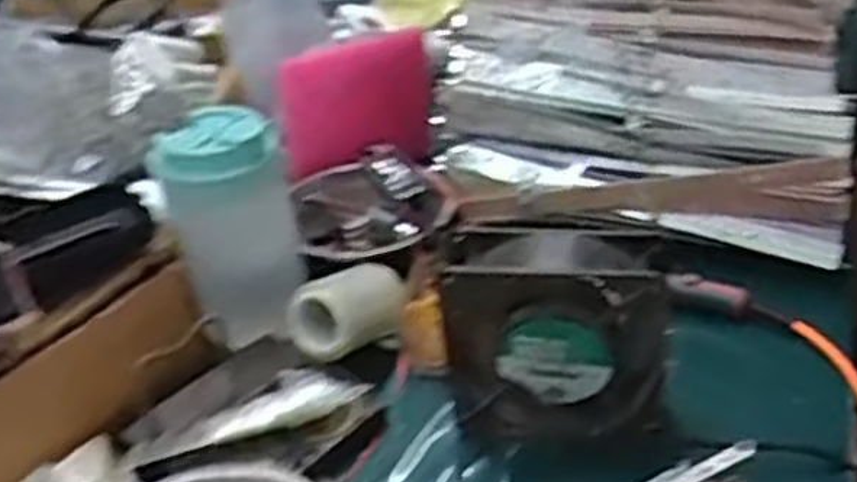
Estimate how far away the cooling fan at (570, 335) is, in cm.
53.5
